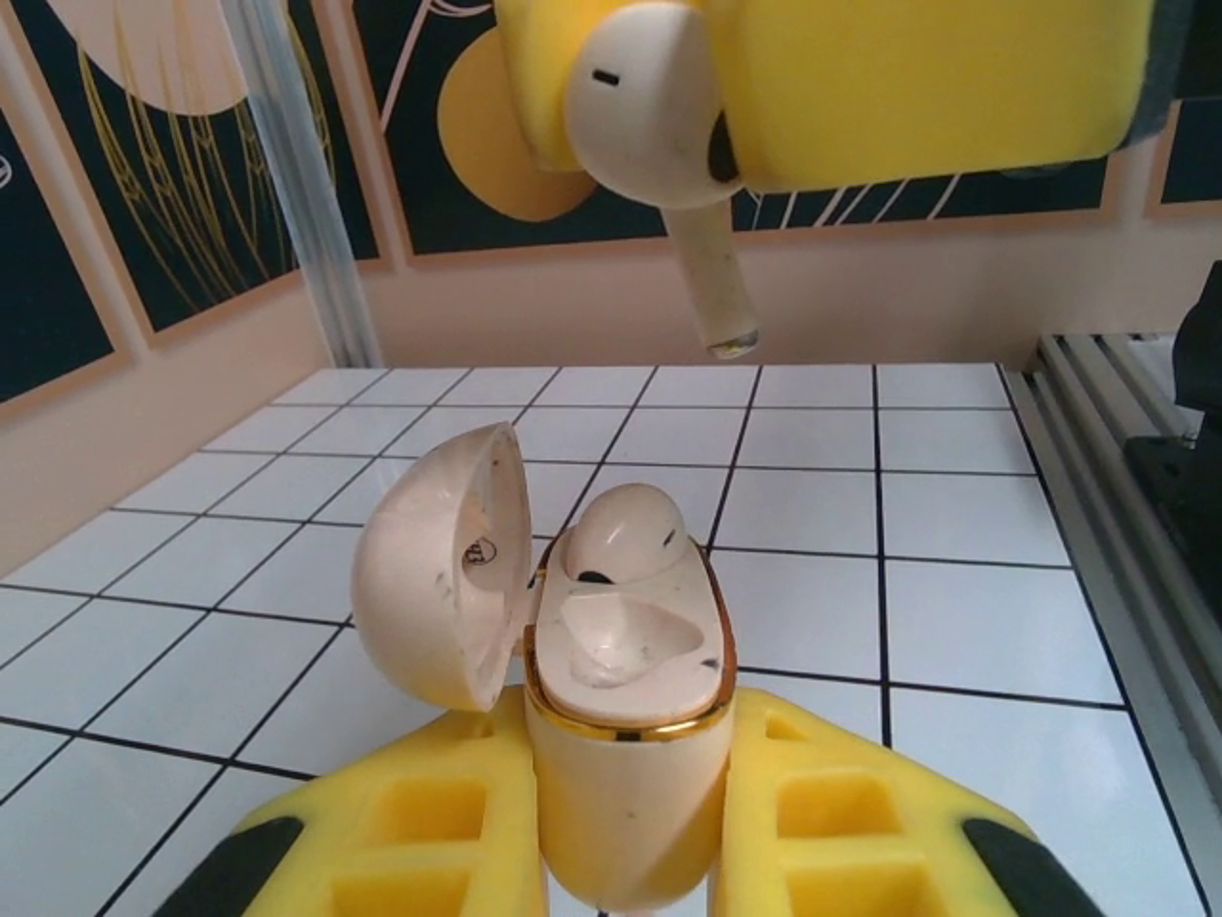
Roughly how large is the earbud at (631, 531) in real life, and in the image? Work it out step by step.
Physical span ≈ 1.6 cm
Opposite edges: (568, 548), (683, 519)
Apparent span = √((683 - 568)² + (548 - 519)²) = 119 px
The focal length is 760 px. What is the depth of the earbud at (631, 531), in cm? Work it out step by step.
Distance = focal length × physical span / apparent span = 760 × 1.6 / 119 = 10.2 cm
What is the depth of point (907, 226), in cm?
67.5
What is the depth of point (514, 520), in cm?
10.2
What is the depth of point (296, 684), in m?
0.405
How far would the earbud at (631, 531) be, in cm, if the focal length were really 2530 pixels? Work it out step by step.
Distance = focal length × physical span / apparent span = 2530 × 1.6 / 119 = 34.0 cm
